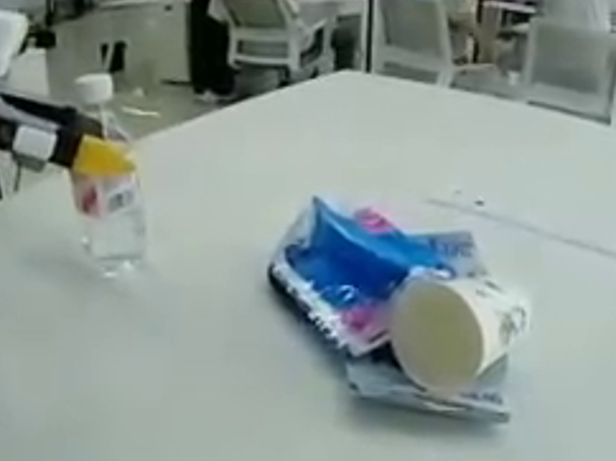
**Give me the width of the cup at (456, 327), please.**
~8.2 centimetres.

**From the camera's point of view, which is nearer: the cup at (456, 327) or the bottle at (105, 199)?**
The cup.

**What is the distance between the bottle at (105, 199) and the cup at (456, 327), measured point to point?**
~29.6 centimetres.

